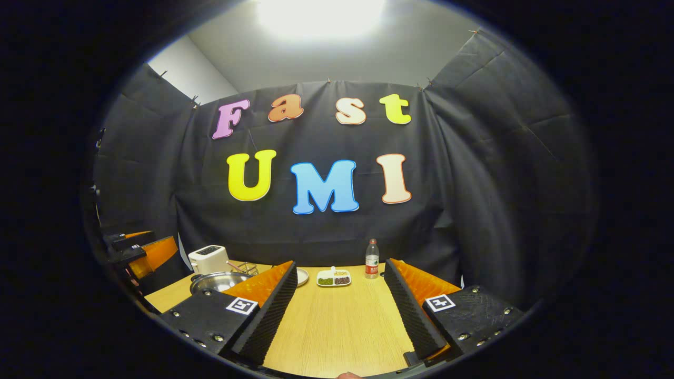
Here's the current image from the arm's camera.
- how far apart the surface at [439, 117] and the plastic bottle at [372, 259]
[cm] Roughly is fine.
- approx. 97 centimetres
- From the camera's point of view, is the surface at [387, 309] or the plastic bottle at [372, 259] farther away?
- the plastic bottle at [372, 259]
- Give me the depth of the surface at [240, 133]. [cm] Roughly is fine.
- approx. 88 centimetres
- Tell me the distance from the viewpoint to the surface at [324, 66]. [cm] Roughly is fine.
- approx. 173 centimetres
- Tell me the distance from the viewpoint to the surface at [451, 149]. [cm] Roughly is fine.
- approx. 73 centimetres
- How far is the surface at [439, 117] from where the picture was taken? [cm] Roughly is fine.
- approx. 79 centimetres
